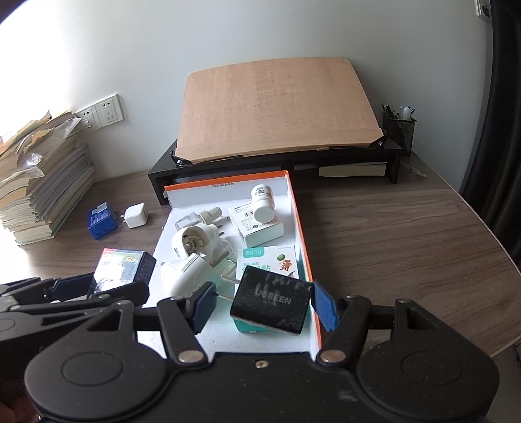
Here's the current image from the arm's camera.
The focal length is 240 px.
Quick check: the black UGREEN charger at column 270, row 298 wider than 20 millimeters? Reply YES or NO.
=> YES
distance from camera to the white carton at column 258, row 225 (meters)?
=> about 0.333 meters
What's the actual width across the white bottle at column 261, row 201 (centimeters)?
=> about 3.2 centimeters
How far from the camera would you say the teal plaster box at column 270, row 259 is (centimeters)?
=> about 27.7 centimeters
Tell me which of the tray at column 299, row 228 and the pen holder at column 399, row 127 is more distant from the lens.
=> the pen holder
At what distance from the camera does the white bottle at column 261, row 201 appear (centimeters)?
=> about 32.5 centimeters
